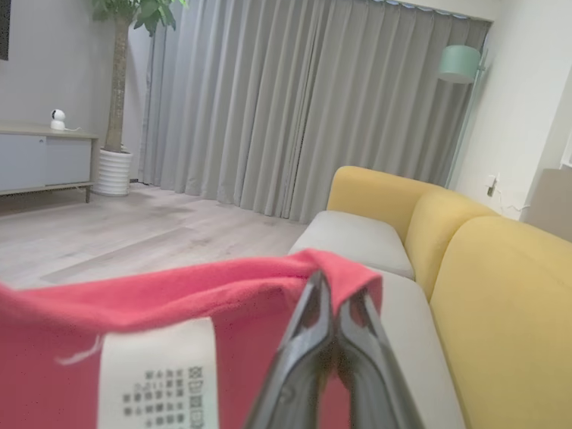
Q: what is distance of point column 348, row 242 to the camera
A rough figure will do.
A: Relative to the camera, point column 348, row 242 sits at a depth of 174 cm.
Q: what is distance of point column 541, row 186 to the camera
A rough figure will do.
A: Relative to the camera, point column 541, row 186 sits at a depth of 141 cm.
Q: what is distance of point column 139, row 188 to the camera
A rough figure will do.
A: Relative to the camera, point column 139, row 188 sits at a depth of 379 cm.
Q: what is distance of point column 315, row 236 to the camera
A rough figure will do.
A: Relative to the camera, point column 315, row 236 sits at a depth of 184 cm.
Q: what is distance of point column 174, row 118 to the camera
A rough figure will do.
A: Relative to the camera, point column 174, row 118 sits at a depth of 389 cm.
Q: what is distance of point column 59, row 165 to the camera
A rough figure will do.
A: Relative to the camera, point column 59, row 165 sits at a depth of 260 cm.
